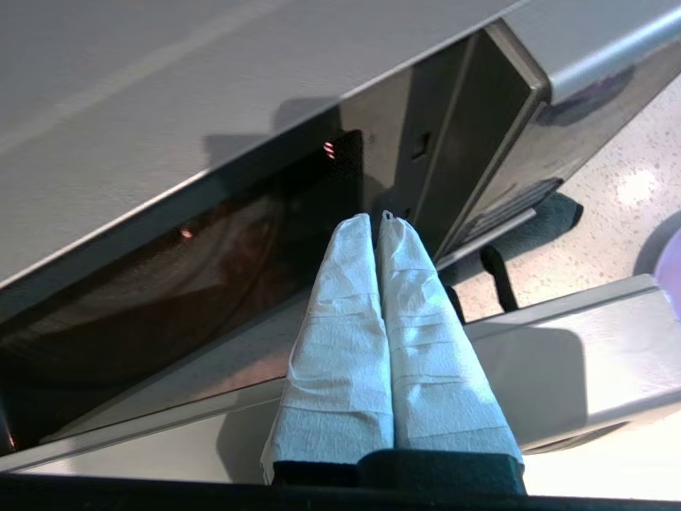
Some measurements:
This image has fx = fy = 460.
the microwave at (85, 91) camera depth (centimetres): 13.8
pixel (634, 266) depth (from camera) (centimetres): 40.5
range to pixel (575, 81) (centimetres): 13.0
